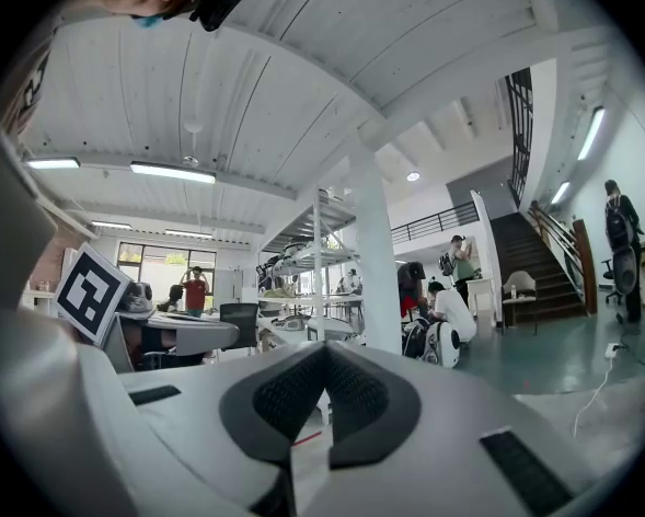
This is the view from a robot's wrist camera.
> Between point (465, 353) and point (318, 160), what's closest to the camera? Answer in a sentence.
Pretty sure it's point (465, 353).
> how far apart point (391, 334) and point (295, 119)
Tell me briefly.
About 2.2 m.
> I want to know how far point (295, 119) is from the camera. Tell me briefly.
About 1.4 m.
